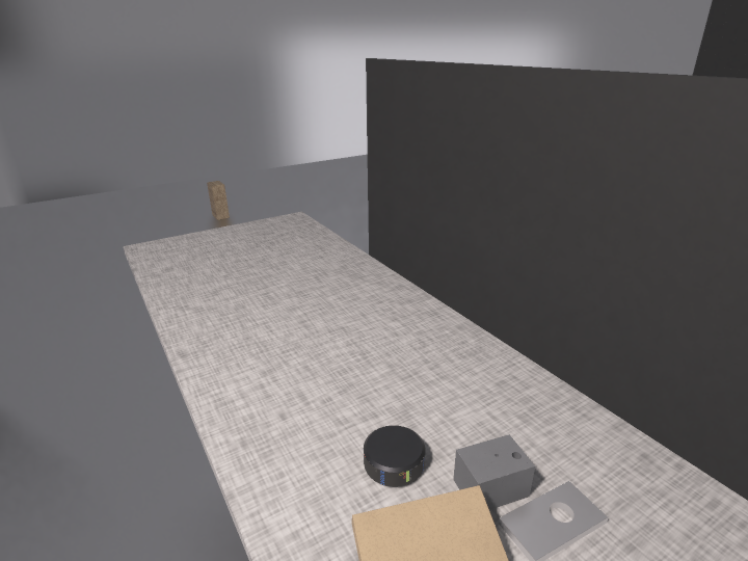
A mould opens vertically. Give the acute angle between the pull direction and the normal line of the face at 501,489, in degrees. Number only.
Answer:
90
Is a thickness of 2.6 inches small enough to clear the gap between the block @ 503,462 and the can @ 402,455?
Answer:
no
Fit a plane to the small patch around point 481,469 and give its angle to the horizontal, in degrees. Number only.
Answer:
0
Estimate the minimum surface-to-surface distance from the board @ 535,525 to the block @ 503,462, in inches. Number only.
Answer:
0.4
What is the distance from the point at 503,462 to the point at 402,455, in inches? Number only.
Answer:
5.1
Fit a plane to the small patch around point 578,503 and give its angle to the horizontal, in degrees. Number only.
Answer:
0
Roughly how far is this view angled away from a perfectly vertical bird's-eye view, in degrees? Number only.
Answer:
63
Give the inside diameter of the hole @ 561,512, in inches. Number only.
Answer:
1.1
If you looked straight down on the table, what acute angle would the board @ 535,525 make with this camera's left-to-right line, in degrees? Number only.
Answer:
27
